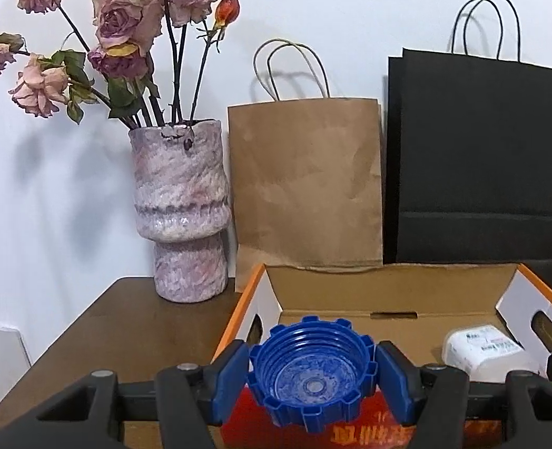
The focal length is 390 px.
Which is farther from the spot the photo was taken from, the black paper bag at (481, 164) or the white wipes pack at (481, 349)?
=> black paper bag
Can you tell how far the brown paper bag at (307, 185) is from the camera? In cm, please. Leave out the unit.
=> 52.1
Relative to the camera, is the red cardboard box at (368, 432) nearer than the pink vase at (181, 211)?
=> yes
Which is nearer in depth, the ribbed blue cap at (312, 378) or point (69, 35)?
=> ribbed blue cap at (312, 378)
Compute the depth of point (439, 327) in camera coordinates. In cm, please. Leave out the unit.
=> 43.6
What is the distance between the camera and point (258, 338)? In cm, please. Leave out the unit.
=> 38.8
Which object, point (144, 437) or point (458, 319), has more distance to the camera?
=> point (458, 319)
